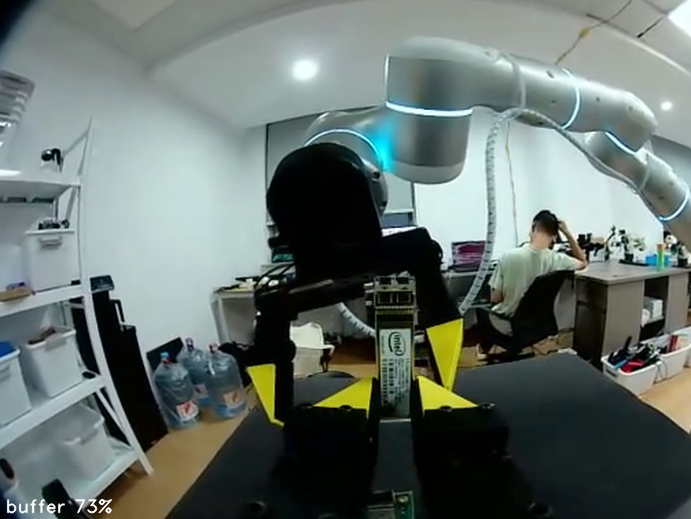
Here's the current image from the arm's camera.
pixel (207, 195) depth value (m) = 2.62
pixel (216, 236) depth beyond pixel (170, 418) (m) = 1.31
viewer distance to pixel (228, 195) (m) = 2.95
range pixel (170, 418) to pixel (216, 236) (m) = 1.81
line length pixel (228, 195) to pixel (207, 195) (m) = 0.34
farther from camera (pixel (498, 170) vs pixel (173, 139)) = pixel (498, 170)
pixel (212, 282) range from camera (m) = 2.64
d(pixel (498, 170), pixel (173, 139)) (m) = 3.18
